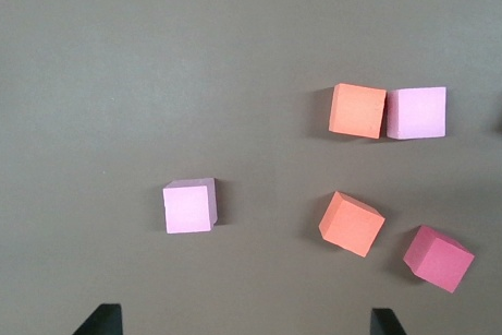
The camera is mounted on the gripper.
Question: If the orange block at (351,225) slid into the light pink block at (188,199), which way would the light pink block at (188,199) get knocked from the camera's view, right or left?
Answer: left

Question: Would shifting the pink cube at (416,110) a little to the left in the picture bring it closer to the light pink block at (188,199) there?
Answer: yes

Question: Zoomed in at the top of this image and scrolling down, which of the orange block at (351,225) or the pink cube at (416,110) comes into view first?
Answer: the pink cube

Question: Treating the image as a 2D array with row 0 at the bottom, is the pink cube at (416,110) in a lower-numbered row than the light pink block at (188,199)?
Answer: no

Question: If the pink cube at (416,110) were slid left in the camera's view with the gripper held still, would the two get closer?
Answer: yes

